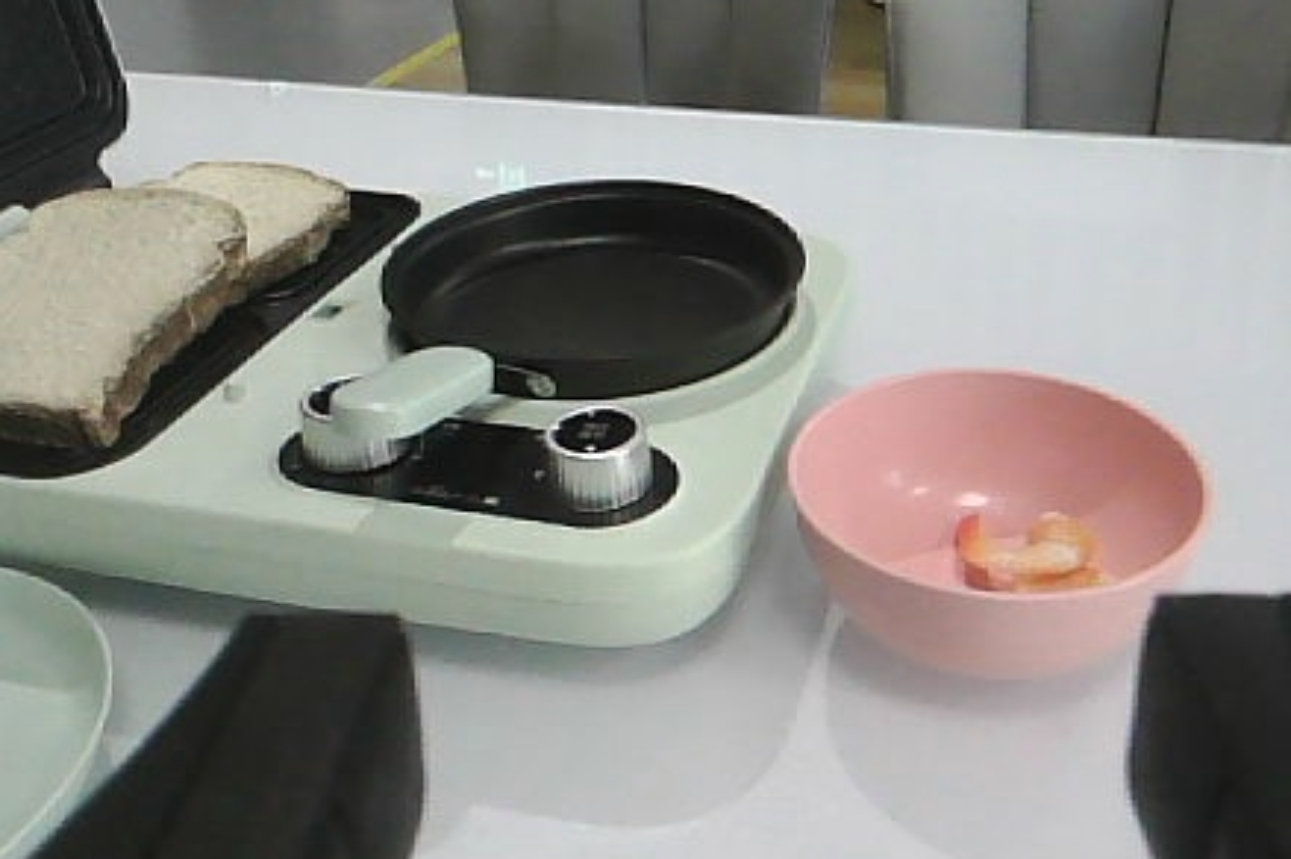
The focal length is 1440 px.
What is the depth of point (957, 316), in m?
0.689
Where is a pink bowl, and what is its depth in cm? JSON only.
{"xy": [916, 451], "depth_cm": 51.2}
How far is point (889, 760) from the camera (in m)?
0.432
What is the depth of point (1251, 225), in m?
0.780
